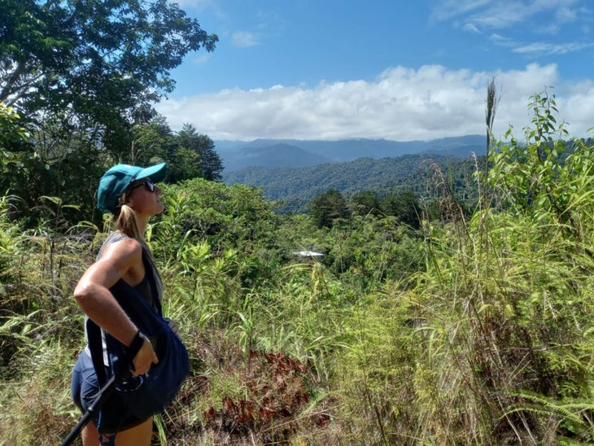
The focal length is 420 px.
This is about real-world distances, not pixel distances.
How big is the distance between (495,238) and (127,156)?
11721 mm

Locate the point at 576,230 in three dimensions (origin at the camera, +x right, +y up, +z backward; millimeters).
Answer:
(1735, -48, -2590)

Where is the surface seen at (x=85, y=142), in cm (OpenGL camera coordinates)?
(-541, 207, -1068)

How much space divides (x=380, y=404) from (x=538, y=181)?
5.83 ft

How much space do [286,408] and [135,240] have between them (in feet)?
5.11

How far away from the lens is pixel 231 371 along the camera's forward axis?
3.02 metres

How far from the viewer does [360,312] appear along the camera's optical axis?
3023mm

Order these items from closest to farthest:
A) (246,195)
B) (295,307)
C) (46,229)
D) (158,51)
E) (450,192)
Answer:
(450,192), (295,307), (46,229), (246,195), (158,51)

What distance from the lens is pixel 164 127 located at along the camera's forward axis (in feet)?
134

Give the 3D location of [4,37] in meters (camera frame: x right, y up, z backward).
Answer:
(-7.99, 5.08, -11.39)

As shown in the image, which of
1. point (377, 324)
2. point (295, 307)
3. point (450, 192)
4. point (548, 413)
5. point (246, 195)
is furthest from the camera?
point (246, 195)

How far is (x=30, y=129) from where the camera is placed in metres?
10.3

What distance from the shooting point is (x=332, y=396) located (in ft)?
8.78

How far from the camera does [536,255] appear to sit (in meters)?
2.28

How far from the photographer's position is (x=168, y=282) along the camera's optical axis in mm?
3863

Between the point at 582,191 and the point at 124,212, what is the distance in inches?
111

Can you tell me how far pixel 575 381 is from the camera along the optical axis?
6.12 ft

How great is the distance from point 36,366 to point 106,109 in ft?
35.8

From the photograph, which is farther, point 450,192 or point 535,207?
point 535,207

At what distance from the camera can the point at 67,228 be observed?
5652 millimetres

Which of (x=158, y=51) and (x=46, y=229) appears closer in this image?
(x=46, y=229)

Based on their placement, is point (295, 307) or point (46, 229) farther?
point (46, 229)

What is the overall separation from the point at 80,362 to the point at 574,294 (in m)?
2.47
